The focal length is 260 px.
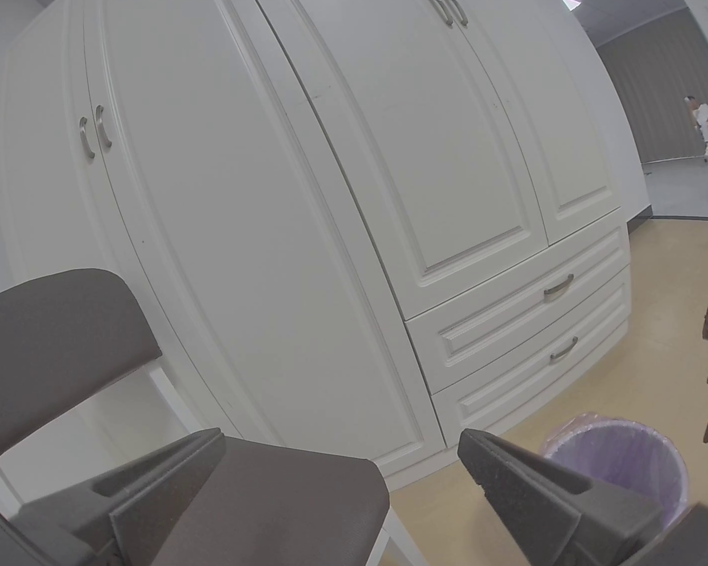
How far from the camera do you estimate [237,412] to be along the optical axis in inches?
17.67

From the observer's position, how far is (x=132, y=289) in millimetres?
387

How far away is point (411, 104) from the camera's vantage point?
17.15 inches

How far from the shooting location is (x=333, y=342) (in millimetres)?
463

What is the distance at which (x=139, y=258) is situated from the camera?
0.384m

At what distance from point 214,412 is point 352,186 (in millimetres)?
509

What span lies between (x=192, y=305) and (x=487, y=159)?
631 mm

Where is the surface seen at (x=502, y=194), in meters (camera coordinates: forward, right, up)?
(0.488, 0.306, 0.188)

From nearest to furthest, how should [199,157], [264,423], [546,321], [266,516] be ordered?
1. [266,516]
2. [199,157]
3. [264,423]
4. [546,321]

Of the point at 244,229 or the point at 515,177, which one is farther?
the point at 515,177

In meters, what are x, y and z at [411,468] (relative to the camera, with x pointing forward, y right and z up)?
(0.544, 0.148, -0.458)

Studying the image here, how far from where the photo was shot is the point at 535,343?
550 mm

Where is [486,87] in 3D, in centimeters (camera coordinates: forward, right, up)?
(45.6, 28.6, 42.7)

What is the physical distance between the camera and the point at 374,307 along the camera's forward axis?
1.535 feet

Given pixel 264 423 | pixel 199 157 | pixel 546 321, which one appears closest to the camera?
pixel 199 157

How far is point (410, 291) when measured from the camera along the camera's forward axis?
476 mm

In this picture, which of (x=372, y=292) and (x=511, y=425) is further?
(x=511, y=425)

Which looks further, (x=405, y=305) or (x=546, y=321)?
(x=546, y=321)

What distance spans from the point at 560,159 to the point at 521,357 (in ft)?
1.612

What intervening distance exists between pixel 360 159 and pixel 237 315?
34.6cm

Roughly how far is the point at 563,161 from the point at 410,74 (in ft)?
1.386

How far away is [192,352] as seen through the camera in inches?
16.56

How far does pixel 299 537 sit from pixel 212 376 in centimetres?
36.7
